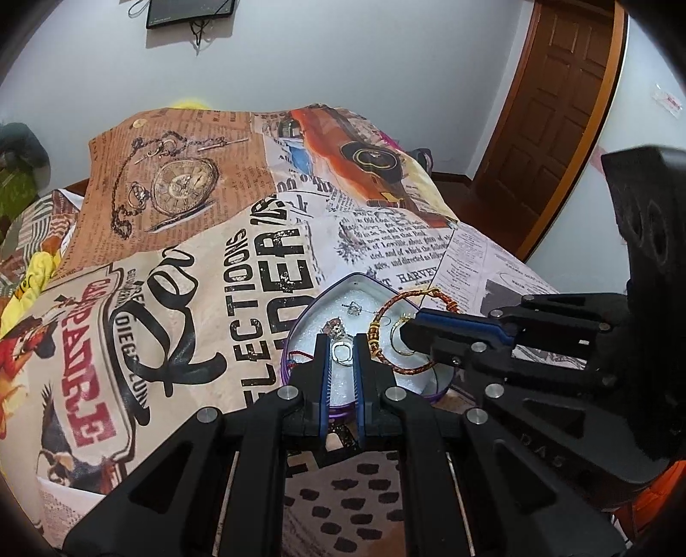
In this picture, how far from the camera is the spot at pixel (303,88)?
about 1068 mm
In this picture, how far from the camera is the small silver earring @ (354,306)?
about 173 mm
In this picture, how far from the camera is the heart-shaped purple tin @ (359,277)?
about 184 mm
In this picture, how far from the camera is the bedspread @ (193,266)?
about 223 mm
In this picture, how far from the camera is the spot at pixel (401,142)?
about 1550 mm
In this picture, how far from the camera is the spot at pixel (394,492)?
about 102 mm
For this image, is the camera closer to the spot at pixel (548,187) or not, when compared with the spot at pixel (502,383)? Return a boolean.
false
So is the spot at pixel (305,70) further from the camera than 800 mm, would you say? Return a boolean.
true
